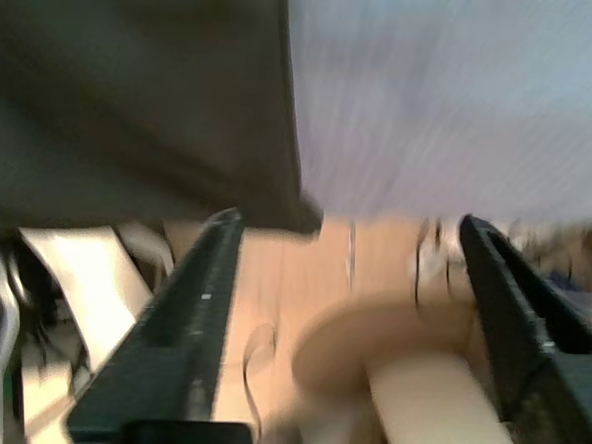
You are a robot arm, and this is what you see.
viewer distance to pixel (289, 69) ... 10.3 cm
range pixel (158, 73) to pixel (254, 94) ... 2.6 cm
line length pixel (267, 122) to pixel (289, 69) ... 1.6 cm
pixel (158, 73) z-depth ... 10.7 cm
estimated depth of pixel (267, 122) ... 11.2 cm
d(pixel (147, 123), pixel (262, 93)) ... 3.5 cm
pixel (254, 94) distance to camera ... 10.7 cm
